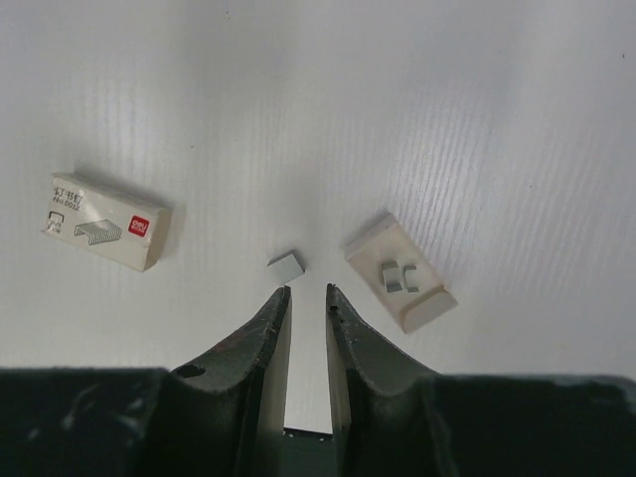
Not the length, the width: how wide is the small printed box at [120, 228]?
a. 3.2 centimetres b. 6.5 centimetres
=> a
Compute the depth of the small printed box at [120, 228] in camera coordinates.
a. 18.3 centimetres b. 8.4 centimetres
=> a
